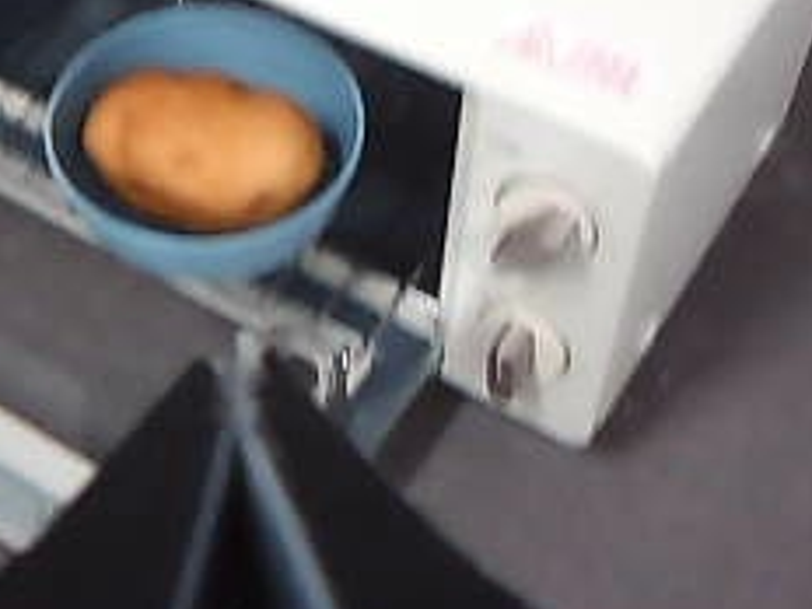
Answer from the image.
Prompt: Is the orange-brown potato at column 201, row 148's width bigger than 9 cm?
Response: No.

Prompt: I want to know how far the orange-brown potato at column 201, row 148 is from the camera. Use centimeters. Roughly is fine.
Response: The camera is 59 cm from the orange-brown potato at column 201, row 148.

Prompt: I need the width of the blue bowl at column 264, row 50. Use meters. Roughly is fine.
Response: 0.12 m or so.

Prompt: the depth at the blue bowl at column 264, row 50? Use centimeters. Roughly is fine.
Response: Close to 61 cm.

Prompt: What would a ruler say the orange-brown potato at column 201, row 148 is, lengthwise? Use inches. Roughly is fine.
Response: My estimate is 4 in.

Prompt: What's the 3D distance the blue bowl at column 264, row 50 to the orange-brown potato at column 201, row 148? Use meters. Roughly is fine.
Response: Just about 0.05 m.

